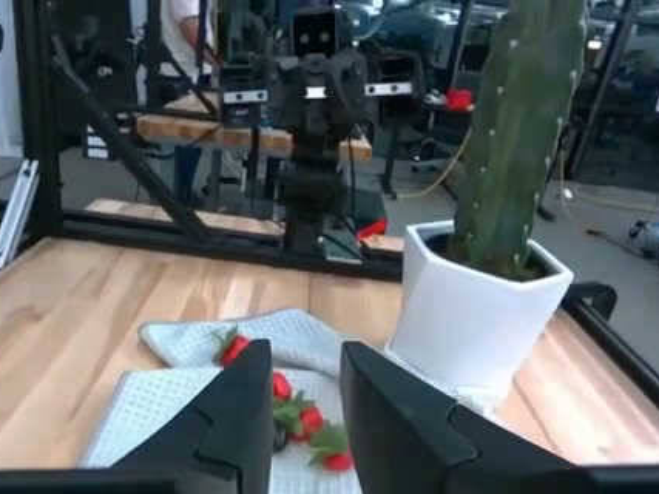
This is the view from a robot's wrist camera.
Q1. Work out how the tool tip must move in its own frame to touch the red strawberry @ (337, 457). [centimeters] Reply in plain English.
A1. Should be 3.8 centimeters to the right, 19.5 centimeters down and 19.9 centimeters forward.

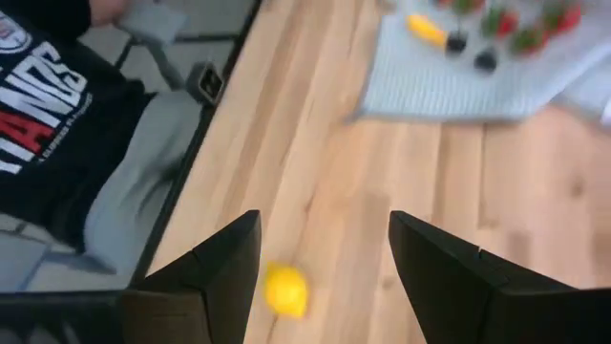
Q2. Work out how the tool tip must move in its own frame to touch the yellow lemon @ (284, 281). [centimeters] Reply in plain English.
A2. Should be 2.8 centimeters to the left, 14.3 centimeters down and 14.1 centimeters forward.

